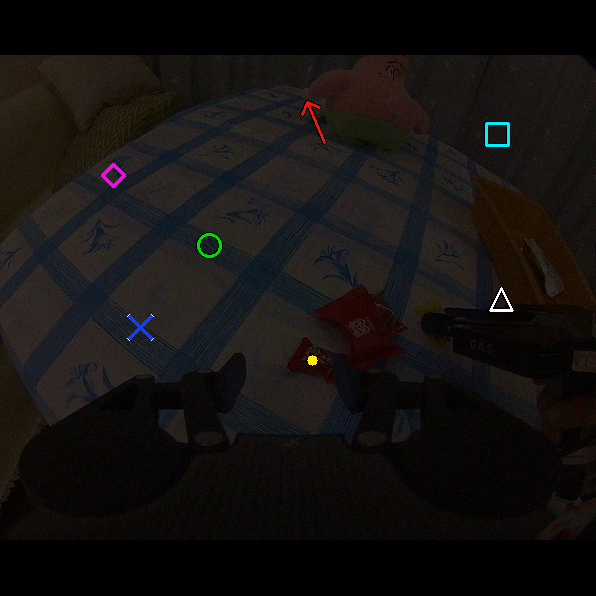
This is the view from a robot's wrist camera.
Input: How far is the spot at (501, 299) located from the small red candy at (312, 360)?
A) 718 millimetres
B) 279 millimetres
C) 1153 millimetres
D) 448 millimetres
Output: B)
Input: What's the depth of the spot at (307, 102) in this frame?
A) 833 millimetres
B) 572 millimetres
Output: B)
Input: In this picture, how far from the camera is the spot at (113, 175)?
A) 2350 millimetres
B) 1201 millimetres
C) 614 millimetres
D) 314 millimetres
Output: D)
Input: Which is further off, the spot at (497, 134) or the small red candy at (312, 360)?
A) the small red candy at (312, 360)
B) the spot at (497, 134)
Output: B)
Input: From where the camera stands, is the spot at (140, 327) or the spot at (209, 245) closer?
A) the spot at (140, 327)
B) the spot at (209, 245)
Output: A)
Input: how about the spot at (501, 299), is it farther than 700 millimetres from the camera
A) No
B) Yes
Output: A)
